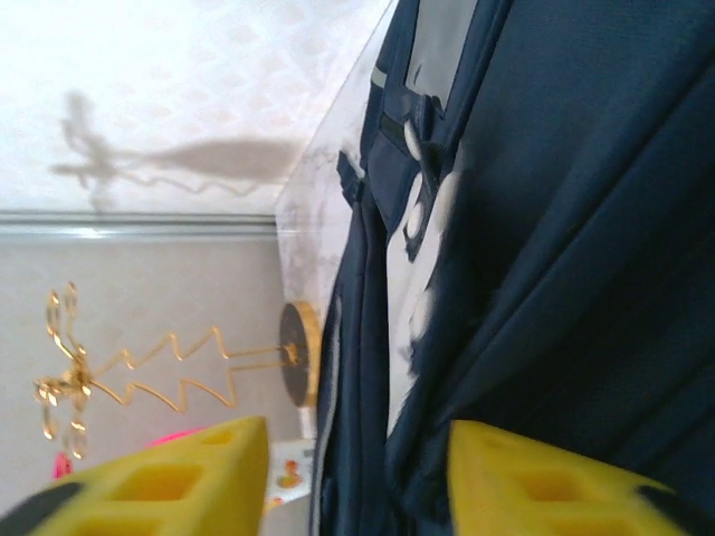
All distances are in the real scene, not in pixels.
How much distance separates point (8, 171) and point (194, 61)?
1.027 ft

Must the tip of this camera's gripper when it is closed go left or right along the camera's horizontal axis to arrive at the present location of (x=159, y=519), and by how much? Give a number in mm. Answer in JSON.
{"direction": "left", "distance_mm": 27}

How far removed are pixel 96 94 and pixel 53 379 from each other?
326mm

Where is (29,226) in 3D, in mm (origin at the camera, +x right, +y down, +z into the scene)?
(-499, -69, 663)

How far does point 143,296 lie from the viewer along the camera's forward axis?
725mm

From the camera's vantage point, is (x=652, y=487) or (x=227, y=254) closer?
(x=652, y=487)

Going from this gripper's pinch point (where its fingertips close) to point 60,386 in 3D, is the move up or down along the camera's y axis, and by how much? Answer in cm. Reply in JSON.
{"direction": "down", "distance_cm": 9.8}

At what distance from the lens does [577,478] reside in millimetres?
67

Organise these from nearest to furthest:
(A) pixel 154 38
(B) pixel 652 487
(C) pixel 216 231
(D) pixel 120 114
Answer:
(B) pixel 652 487, (A) pixel 154 38, (D) pixel 120 114, (C) pixel 216 231

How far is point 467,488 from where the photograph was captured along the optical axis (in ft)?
0.24

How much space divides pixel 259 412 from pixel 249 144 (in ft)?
1.43

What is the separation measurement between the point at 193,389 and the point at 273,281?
0.23 m

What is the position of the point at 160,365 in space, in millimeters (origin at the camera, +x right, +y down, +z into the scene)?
(-316, 151, 701)

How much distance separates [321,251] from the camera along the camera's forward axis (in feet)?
1.90

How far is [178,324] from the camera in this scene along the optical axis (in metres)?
0.73

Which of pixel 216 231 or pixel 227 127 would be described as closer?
pixel 227 127

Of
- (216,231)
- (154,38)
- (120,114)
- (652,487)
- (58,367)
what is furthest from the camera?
(216,231)

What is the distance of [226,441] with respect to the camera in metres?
0.08

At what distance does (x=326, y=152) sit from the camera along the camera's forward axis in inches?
21.54

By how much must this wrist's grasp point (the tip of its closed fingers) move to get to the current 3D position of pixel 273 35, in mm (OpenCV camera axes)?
(-79, -256, 312)

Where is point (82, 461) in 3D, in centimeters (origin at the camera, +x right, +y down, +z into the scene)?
(-39.1, 27.0, 61.8)

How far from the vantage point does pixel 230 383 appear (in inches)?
28.85

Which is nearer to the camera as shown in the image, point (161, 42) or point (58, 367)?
point (161, 42)

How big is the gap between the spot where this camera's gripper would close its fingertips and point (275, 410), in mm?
700

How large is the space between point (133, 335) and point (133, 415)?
0.407 feet

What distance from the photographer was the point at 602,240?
0.222 ft

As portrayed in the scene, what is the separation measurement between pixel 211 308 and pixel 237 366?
0.364 ft
